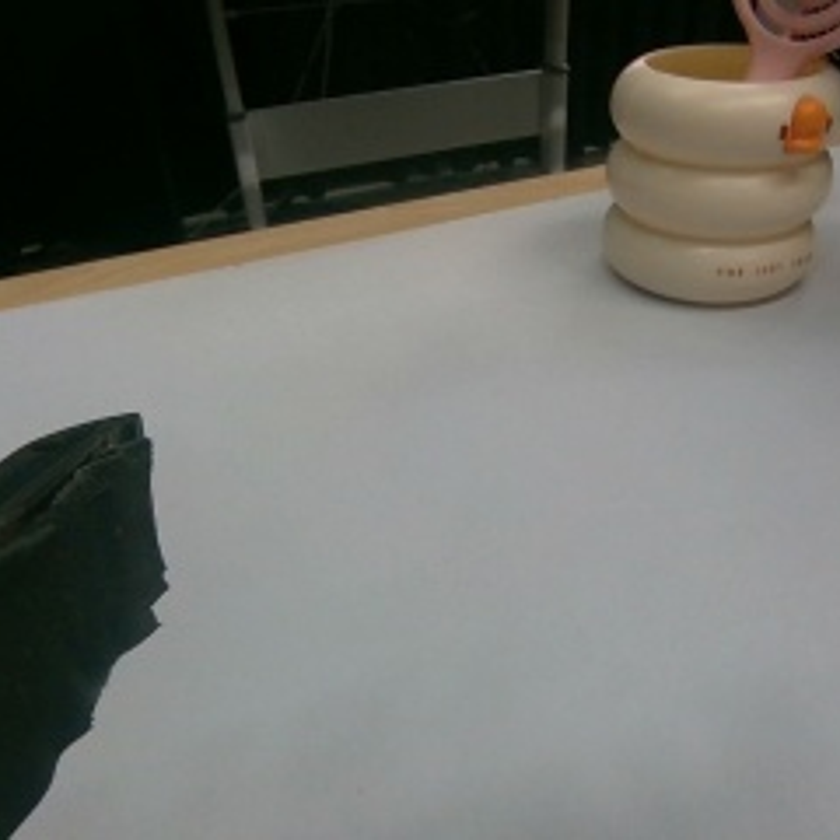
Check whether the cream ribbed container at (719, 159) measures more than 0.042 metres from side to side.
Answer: Yes.
